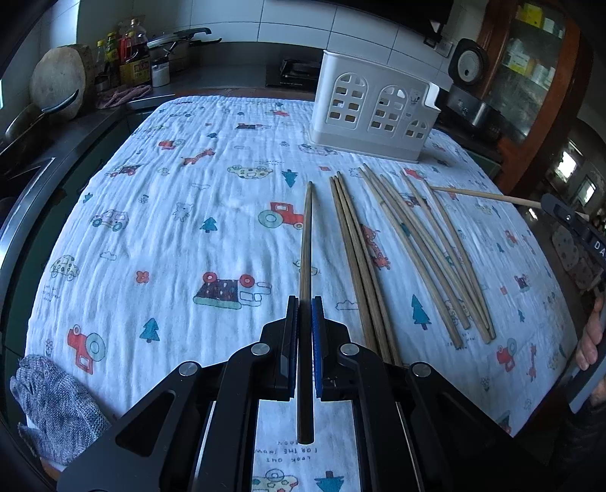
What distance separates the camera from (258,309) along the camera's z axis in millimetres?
160

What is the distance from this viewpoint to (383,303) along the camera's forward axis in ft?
0.58

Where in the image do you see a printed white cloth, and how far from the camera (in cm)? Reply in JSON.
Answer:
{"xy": [171, 235], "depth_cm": 18.4}

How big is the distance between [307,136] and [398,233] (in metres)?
0.22

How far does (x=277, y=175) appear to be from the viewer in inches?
10.21

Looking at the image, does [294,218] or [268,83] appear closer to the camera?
[294,218]

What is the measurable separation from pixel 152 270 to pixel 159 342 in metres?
0.06

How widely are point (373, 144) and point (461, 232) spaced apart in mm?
184

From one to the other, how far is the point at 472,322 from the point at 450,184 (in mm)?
259

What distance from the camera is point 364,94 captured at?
26.2 cm

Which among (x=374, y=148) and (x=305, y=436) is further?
(x=374, y=148)

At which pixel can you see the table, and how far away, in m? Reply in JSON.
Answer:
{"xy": [240, 202], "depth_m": 0.224}

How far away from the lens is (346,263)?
19.8 centimetres

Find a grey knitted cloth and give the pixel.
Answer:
(53, 409)

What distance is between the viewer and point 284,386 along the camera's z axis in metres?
0.07

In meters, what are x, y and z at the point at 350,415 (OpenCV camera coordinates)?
(0.029, 0.112, 0.121)

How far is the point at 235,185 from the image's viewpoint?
238 mm

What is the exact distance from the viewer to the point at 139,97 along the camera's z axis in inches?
18.16

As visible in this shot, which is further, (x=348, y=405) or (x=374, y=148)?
(x=374, y=148)

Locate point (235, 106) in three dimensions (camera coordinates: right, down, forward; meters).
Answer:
(-0.141, -0.277, 0.396)

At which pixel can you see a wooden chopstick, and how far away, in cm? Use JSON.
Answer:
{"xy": [306, 242], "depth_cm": 17.1}
